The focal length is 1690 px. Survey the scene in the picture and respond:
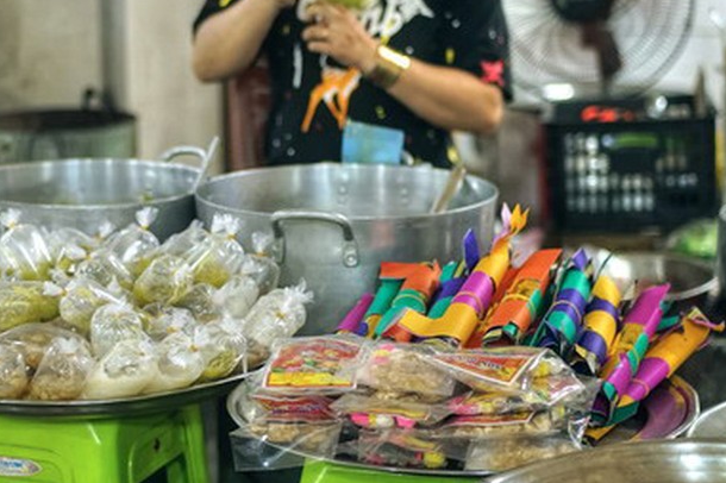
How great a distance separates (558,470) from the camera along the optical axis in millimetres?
1852

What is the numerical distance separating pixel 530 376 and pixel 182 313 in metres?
0.53

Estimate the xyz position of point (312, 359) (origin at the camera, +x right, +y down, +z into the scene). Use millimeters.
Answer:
(-64, 149, 2123)

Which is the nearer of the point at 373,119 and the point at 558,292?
the point at 558,292

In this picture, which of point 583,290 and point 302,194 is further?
point 302,194

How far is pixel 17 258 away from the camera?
2496 millimetres

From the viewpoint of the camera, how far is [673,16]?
16.0ft

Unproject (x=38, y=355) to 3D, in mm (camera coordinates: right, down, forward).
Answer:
(-436, 153, 2256)

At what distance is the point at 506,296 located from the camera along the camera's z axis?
2302mm

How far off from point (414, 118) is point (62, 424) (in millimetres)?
1214

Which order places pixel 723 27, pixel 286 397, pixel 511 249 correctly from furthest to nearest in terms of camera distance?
1. pixel 723 27
2. pixel 511 249
3. pixel 286 397

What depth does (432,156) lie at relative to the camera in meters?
3.31

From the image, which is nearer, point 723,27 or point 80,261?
point 80,261

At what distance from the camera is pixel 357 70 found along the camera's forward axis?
3221 millimetres

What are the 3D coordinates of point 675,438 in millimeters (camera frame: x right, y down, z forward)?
(354, 223, 1942)

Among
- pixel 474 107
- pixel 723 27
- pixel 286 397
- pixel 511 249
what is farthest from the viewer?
pixel 723 27

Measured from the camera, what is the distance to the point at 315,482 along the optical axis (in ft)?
6.88

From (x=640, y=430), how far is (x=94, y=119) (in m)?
2.82

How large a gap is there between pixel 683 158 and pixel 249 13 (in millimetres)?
2091

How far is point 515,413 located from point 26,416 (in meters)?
0.69

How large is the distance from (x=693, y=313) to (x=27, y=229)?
97 centimetres

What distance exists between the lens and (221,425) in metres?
2.78

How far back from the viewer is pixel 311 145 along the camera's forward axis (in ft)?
10.8
